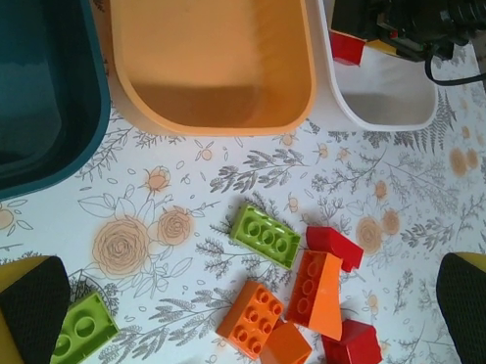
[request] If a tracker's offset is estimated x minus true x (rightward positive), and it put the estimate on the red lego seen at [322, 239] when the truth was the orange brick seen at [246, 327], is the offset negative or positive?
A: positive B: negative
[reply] A
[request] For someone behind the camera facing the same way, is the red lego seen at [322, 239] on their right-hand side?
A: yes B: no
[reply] A
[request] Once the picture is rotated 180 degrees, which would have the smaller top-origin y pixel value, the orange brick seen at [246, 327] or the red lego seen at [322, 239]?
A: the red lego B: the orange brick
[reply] B
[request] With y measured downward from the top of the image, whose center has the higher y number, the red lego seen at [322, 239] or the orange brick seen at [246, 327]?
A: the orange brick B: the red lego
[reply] A
